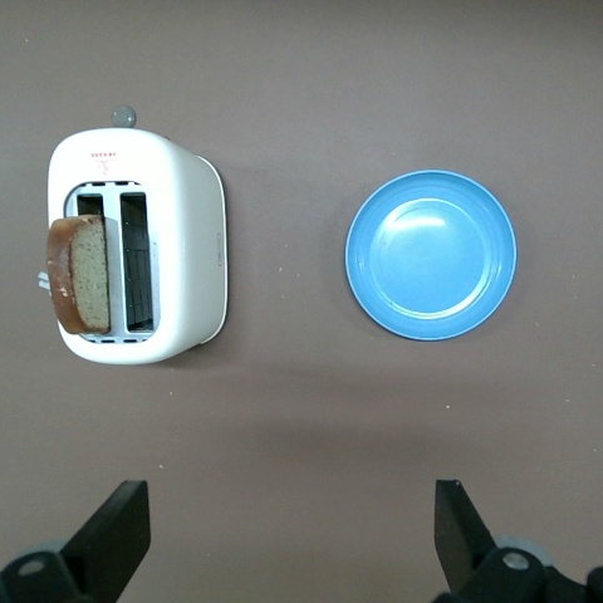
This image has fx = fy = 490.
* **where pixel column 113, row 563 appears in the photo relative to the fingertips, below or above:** Below.
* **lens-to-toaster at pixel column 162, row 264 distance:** 44.6 centimetres.
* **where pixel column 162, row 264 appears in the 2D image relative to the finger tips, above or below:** Above.
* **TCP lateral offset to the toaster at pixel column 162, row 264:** Left 13.9 centimetres.
